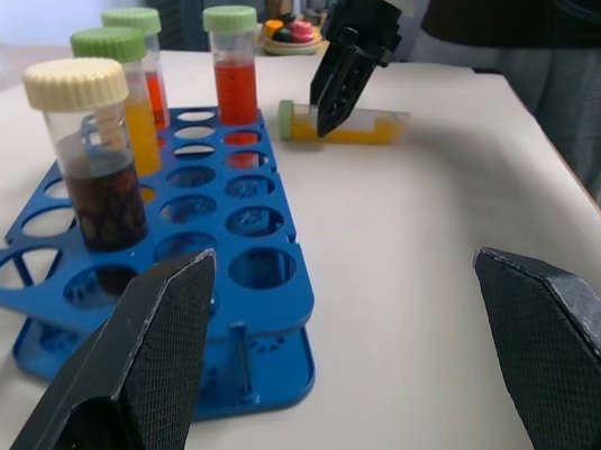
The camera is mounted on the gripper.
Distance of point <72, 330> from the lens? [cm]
Around 15.8cm.
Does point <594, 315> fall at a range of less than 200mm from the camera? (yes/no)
yes
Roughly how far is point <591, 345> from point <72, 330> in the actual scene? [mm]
approx 157mm
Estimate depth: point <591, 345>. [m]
The camera is 0.063m from point <591, 345>.
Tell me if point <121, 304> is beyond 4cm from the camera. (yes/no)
yes
